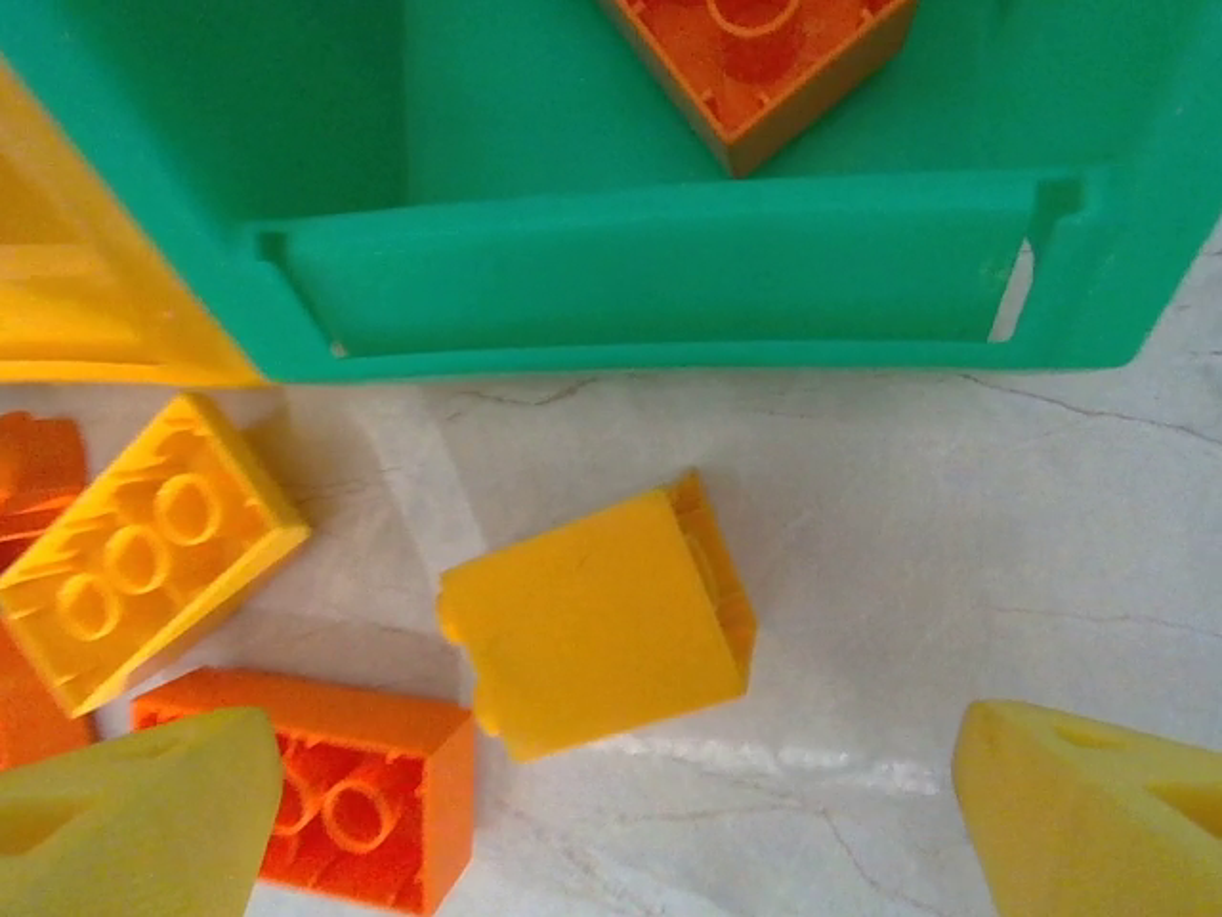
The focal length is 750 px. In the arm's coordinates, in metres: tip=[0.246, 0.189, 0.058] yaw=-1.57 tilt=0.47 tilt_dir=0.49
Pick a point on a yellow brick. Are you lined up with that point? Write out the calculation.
Yellow brick: at (596, 621)
Spot straight below the gripper: (638, 700)
Gap right in the image ≈ -0.006 m
Gap up in the image ≈ 0.012 m
Image right, in the arm's axes = (cos(yaw), sin(yaw)) = (cos(-1.57), sin(-1.57)) = (0.001, -1.000)
Image up, in the arm's axes = (-sin(yaw), cos(yaw)) = (1.000, 0.001)
Move = gap right × image right + gap up × image up = -0.006 × (0.001, -1.000) + 0.012 × (1.000, 0.001) = (0.012, 0.006) m
Target = tip + move = (0.246, 0.189) + (0.012, 0.006) = (0.258, 0.195) m
Distance to move = √(0.012² + 0.006²) = 0.013 m
Lined up (within 0.02 m)? 0.013 < 0.02, so yes
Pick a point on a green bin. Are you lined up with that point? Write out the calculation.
Green bin: at (667, 268)
Spot straight below the gripper: (638, 700)
Gap right in the image ≈ 0.007 m
Gap up in the image ≈ 0.058 m
Image right, in the arm's axes = (cos(yaw), sin(yaw)) = (cos(-1.57), sin(-1.57)) = (0.001, -1.000)
Image up, in the arm's axes = (-sin(yaw), cos(yaw)) = (1.000, 0.001)
Move = gap right × image right + gap up × image up = 0.007 × (0.001, -1.000) + 0.058 × (1.000, 0.001) = (0.058, -0.007) m
Target = tip + move = (0.246, 0.189) + (0.058, -0.007) = (0.304, 0.182) m
Distance to move = √(0.058² + (-0.007)²) = 0.058 m
Lined up (within 0.02 m)? 0.058 ≥ 0.02, so no
